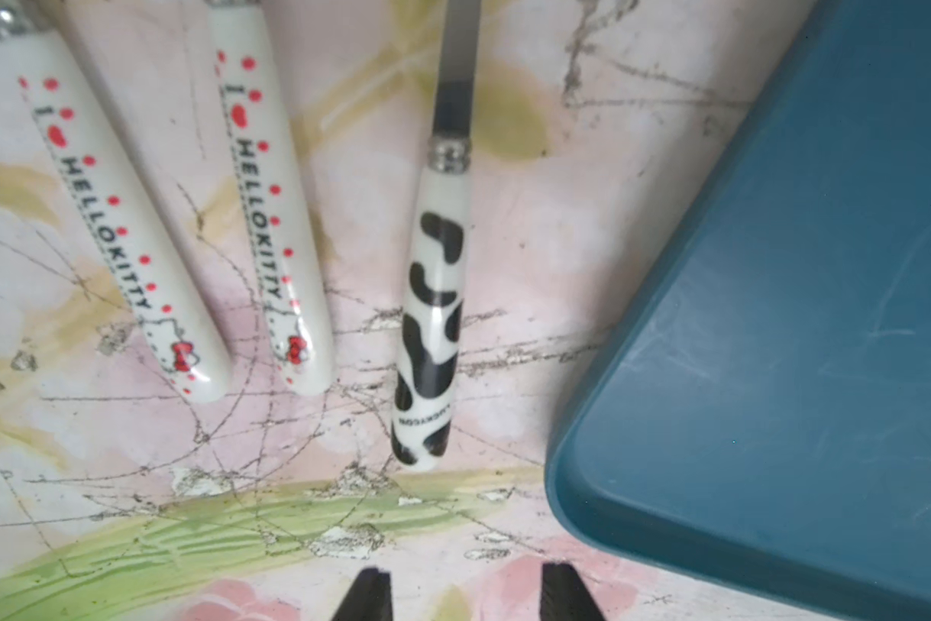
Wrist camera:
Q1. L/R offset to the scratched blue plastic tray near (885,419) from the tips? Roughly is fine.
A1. 11 centimeters to the right

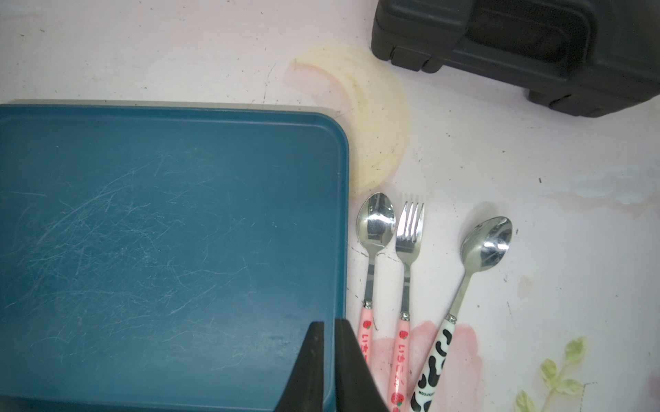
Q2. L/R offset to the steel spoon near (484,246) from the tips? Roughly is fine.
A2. 14 centimeters to the right

